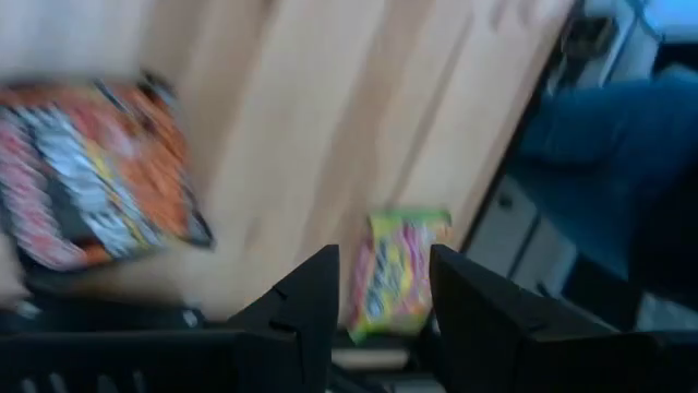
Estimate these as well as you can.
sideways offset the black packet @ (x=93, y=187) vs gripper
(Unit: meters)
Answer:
left 0.172 meters
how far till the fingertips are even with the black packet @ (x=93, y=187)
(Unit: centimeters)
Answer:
about 11.0 centimeters
